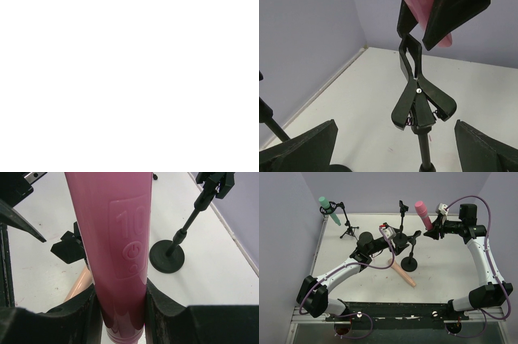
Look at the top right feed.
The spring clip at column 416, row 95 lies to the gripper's right.
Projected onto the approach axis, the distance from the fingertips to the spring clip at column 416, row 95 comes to 2.9 centimeters.
